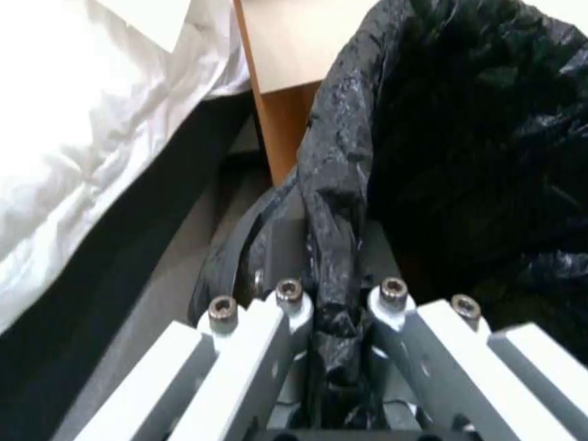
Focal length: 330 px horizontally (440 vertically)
Would you say the black bag located at (439, 140) lies more than 30 cm from where the camera is?
no
Would you say the spot at (304, 319) lies more than 20 cm from where the camera is?
no
Would you say the spot at (485, 416) lies more than 4 cm from where the camera is?
yes
Would you say the spot at (517, 169) lies more than 28 cm from where the camera is?
no
